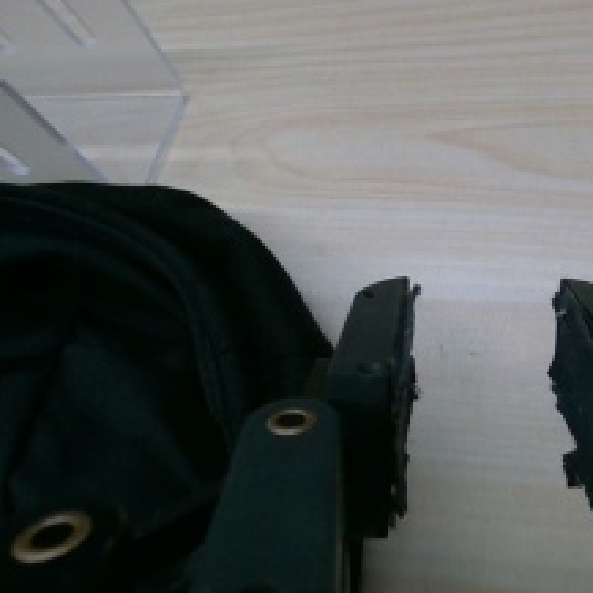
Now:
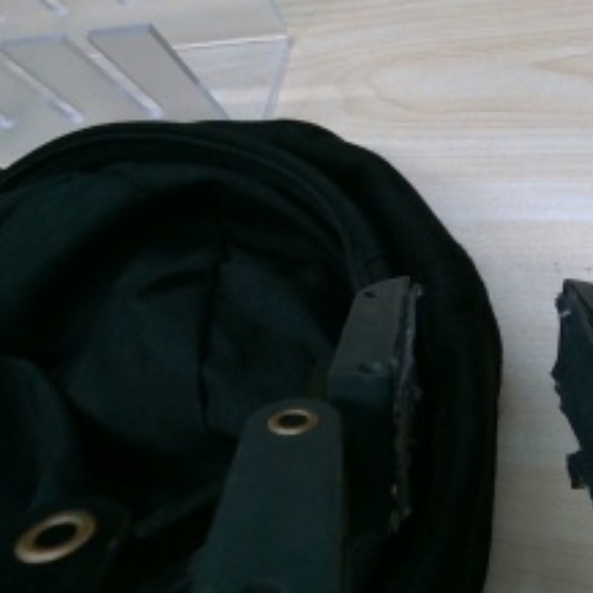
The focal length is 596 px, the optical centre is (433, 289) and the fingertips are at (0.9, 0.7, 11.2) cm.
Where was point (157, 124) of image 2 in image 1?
[0, 185]
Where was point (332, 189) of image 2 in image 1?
[186, 273]
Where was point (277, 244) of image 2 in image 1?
[132, 325]
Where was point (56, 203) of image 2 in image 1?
out of view
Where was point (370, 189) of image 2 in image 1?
[233, 268]
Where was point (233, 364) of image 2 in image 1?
[52, 469]
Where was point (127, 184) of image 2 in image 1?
out of view
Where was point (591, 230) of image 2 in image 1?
[478, 312]
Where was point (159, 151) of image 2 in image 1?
out of view
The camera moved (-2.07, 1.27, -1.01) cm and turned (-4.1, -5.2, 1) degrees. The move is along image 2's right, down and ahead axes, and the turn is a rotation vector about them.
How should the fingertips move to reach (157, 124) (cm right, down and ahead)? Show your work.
In image 1: (0, 185)
Lens distortion: small
Corrected for the turn = (0, 185) rotated by (4.1, 5.2, -1) degrees = (70, 155)
Shift in x = 70 - 157 = -87 px
Pixels from centre = 70 - 433 = -363 px
Depth = (focal length * move right - pixels from centre * move ahead) / shift = (596 * (-2.07) - (-363) * (-1.01)) / (-87) = (-1233.72 - 366.63) / (-87) = -1600.35 / (-87) = 18.4 cm
Right of the camera = (x - centre x) * depth / focal length = (157 - 433) * 18.4 / 596 = -8.5 cm
Down from the camera = (y - centre y) * depth / focal length = (124 - 289) * 18.4 / 596 = -5.1 cm
Offset = (right, down, depth) - fingertips = (-8.5, -5.1, 18.4) - (0.9, 0.7, 11.2) = (-9.4, -5.8, 7.2) cm
Would the fingertips close on that exact spot? no
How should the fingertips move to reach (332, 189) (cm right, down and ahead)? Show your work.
In image 1: (186, 273)
Lens distortion: small
Corrected for the turn = (186, 273) rotated by (4.1, 5.2, -1) degrees = (246, 235)
Shift in x = 246 - 332 = -86 px
Pixels from centre = 246 - 433 = -187 px
Depth = (focal length * move right - pixels from centre * move ahead) / shift = (596 * (-2.07) - (-187) * (-1.01)) / (-86) = (-1233.72 - 188.87) / (-86) = -1422.59 / (-86) = 16.5 cm
Right of the camera = (x - centre x) * depth / focal length = (332 - 433) * 16.5 / 596 = -2.8 cm
Down from the camera = (y - centre y) * depth / focal length = (189 - 289) * 16.5 / 596 = -2.8 cm
Offset = (right, down, depth) - fingertips = (-2.8, -2.8, 16.5) - (0.9, 0.7, 11.2) = (-3.7, -3.5, 5.3) cm
Would the fingertips close on that exact spot? no
